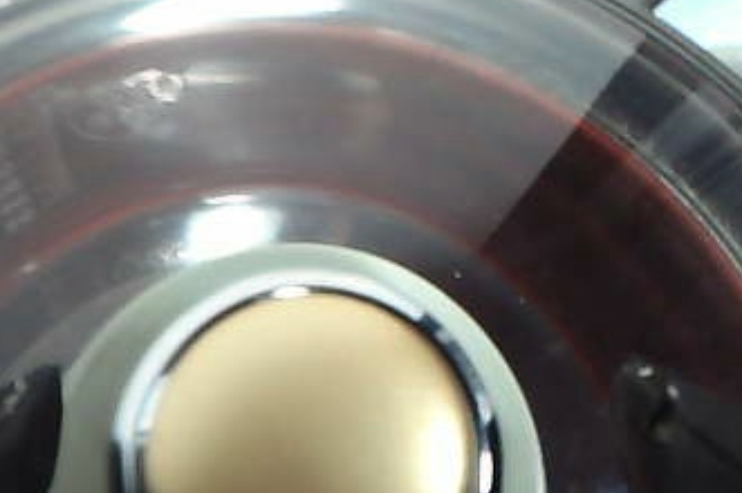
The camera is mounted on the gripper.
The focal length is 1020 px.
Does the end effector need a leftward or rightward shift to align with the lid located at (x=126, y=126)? left
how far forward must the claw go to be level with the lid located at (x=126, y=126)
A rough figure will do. 4 in
